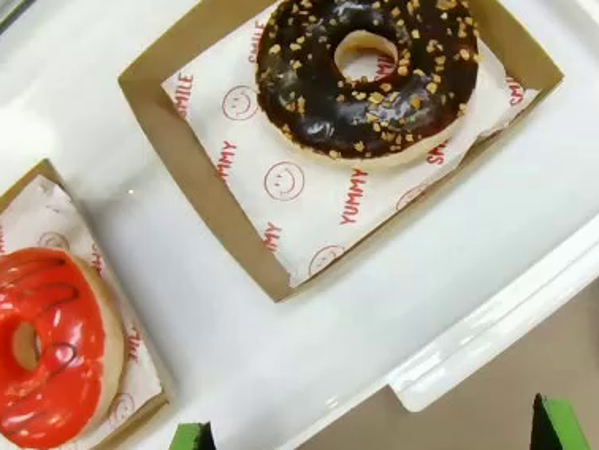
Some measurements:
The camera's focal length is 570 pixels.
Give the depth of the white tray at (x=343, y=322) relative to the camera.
23.3 cm

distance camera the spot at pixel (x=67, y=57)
29.8 cm

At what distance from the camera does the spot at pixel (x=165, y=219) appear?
26.3 cm

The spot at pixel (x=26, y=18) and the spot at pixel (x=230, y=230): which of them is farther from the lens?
the spot at pixel (x=26, y=18)

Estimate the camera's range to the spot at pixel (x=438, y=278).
22.7 cm

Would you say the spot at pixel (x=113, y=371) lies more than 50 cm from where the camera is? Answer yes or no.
no

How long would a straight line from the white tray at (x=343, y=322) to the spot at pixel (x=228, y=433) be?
7.0 cm

